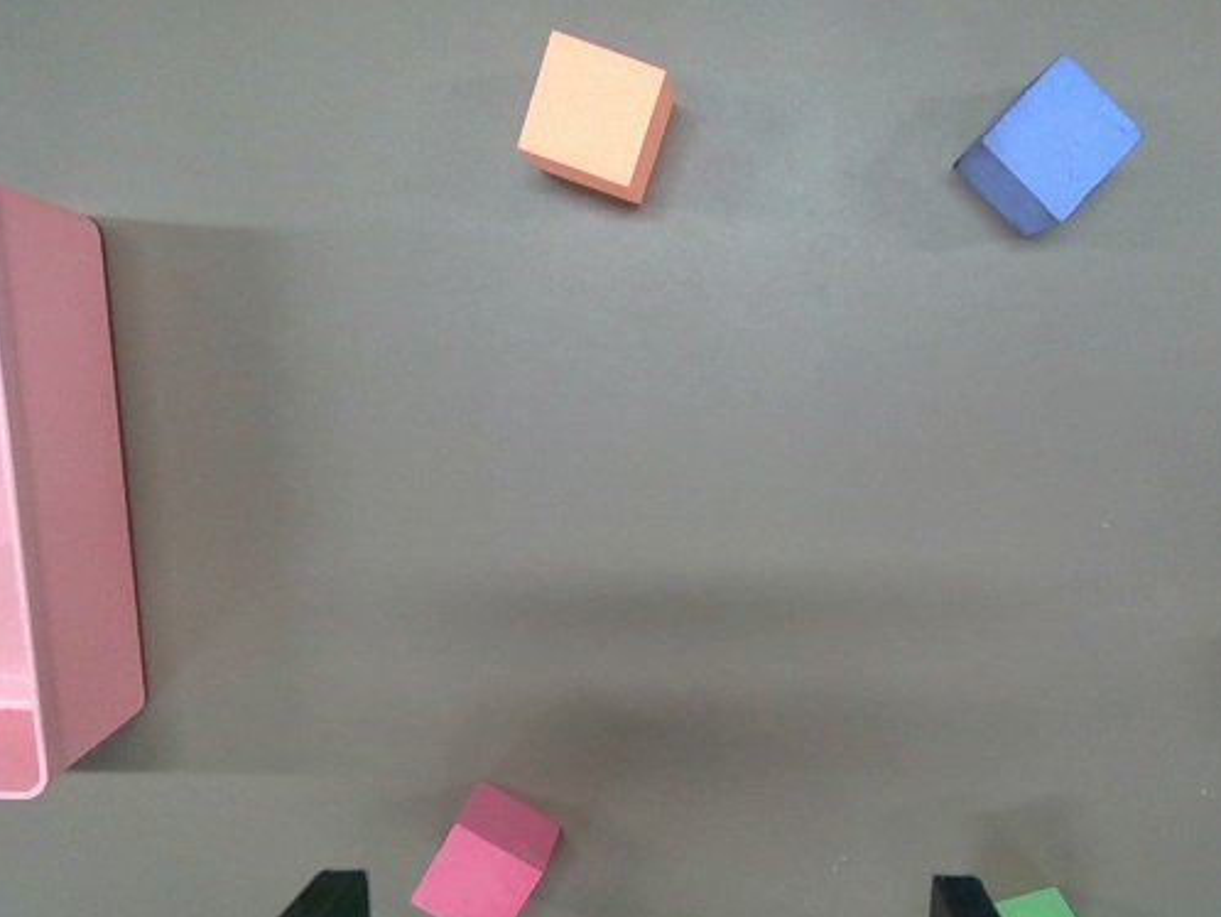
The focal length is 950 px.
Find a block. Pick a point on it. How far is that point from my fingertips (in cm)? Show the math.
Where the fingertips would meet: at (654, 896), depth ≈ 16.4 cm
Block: at (1062, 136), depth ≈ 47.3 cm
Forward = object depth − fingertip depth = 47.3 − 16.4 = 30.9 cm
Right of the fingertips ≈ 18.5 cm
Down from the fingertips ≈ -26.4 cm
Total distance = √(forward² + right² + down²) = √(30.9² + 18.5² + (-26.4)²) = 44.7 cm
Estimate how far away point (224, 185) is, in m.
0.543
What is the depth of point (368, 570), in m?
0.582
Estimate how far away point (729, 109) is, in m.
0.531
